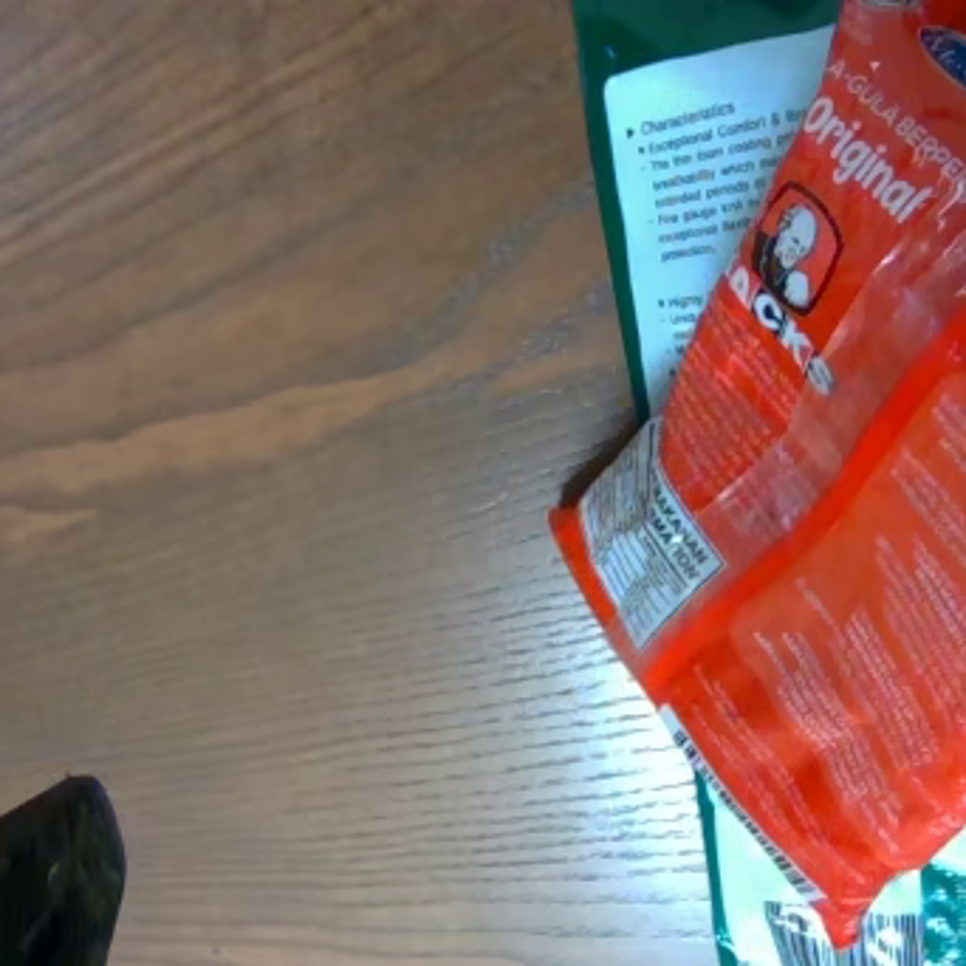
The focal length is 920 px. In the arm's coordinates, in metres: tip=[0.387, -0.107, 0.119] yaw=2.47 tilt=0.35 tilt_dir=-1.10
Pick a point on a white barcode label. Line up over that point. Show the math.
White barcode label: at (653, 552)
Where the gripper would land: (687, 597)
Gap right in the picture ~ -0.008 m
Gap up in the picture ~ 0.005 m
Picture right, in the arm's axes = (cos(yaw), sin(yaw)) = (cos(2.47), sin(2.47)) = (-0.783, 0.622)
Picture up, in the arm's axes = (-sin(yaw), cos(yaw)) = (-0.622, -0.783)
Move = gap right * picture right + gap up * picture up = -0.008 * (-0.783, 0.622) + 0.005 * (-0.622, -0.783) = (0.003, -0.009) m
New position = tip + move = (0.387, -0.107) + (0.003, -0.009) = (0.390, -0.116) m
Distance to move = sqrt(0.003**2 + (-0.009)**2) = 0.009 m
Lined up already (within 0.02 m)? 0.009 < 0.02, so yes
